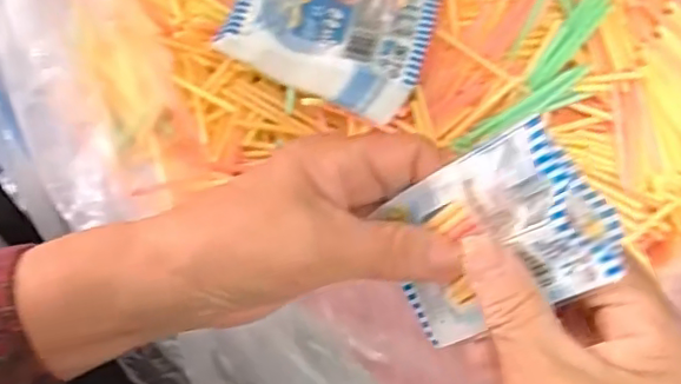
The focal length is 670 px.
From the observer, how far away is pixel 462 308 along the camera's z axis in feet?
0.851

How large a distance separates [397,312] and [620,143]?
0.476 feet

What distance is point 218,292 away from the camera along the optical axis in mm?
252

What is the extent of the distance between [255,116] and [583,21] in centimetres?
18.2

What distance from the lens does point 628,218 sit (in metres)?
0.333

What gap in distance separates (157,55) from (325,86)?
0.101m

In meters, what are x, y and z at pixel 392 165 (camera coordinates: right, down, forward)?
(0.020, -0.010, 0.256)

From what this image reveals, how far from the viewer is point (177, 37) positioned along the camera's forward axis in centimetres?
37.7

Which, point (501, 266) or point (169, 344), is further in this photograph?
point (169, 344)

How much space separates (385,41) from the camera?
0.354 m

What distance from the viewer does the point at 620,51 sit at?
341mm

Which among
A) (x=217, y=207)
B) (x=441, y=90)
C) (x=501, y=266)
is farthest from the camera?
(x=441, y=90)

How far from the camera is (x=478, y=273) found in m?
0.230

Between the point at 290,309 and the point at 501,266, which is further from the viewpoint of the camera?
the point at 290,309

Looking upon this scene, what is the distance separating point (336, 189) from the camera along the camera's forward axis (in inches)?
10.06

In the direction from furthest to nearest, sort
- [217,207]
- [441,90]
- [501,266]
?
1. [441,90]
2. [217,207]
3. [501,266]

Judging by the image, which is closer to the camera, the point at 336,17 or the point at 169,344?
the point at 169,344

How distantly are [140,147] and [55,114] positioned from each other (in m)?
0.056

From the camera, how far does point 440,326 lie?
10.65 inches

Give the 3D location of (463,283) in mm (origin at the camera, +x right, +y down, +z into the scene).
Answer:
(47, 35, 255)

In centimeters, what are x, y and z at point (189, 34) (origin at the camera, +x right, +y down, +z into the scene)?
(-8.6, -8.9, 37.7)

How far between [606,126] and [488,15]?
0.087 meters

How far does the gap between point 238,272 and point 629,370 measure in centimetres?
13.4
